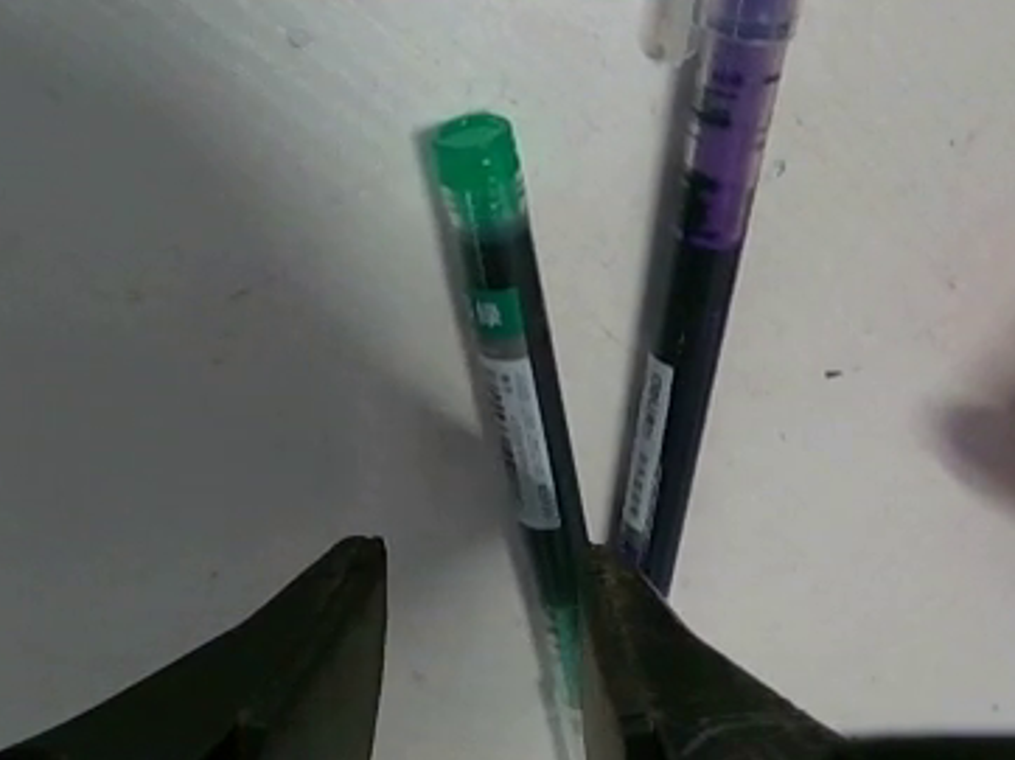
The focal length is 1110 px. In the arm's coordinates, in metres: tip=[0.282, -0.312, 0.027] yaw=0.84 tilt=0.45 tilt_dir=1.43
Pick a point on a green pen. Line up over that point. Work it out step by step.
Green pen: at (472, 147)
Where the gripper would land: (444, 500)
Gap right in the picture ≈ 0.004 m
Gap up in the picture ≈ 0.056 m
Picture right, in the arm's axes = (cos(yaw), sin(yaw)) = (cos(0.84), sin(0.84)) = (0.667, 0.745)
Picture up, in the arm's axes = (-sin(yaw), cos(yaw)) = (-0.745, 0.667)
Move = gap right × picture right + gap up × picture up = 0.004 × (0.667, 0.745) + 0.056 × (-0.745, 0.667) = (-0.039, 0.040) m
Goal = tip + move = (0.282, -0.312) + (-0.039, 0.040) = (0.243, -0.272) m
Length of the move = √((-0.039)² + 0.040²) = 0.056 m
Lined up to begin with (within 0.02 m)? 0.056 ≥ 0.02, so no
